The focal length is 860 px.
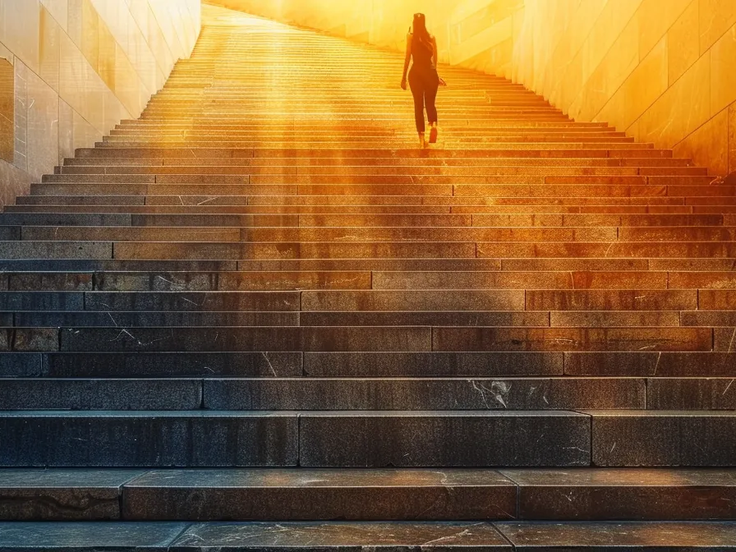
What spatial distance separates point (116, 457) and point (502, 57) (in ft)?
56.3

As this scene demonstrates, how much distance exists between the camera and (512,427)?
14.6 ft

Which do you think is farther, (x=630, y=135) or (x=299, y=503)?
(x=630, y=135)

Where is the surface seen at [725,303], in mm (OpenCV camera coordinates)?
(2557, 197, 6058)

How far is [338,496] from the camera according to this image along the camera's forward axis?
3.97 m

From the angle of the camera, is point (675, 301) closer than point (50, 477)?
No

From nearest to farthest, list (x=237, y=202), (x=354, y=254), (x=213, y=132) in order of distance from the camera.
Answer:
(x=354, y=254)
(x=237, y=202)
(x=213, y=132)

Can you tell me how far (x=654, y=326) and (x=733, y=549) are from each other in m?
2.29

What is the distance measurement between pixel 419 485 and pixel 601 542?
870 millimetres

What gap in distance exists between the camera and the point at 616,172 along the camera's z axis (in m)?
9.86

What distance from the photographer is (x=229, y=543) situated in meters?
3.55

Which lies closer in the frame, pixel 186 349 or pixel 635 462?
pixel 635 462

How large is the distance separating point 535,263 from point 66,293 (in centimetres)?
358

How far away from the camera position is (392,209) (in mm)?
8270

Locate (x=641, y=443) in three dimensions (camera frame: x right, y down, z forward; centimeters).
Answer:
(142, 87, 441)

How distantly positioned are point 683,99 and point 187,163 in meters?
6.33

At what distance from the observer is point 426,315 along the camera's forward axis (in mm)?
5942

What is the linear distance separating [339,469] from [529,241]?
3.70 meters

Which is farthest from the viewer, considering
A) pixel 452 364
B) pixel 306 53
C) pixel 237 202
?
pixel 306 53

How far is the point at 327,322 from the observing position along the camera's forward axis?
5.93m

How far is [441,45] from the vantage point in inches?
849

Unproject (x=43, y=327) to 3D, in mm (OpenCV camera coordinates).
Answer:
(-2093, 332, 5659)

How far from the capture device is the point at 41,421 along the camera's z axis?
449 cm
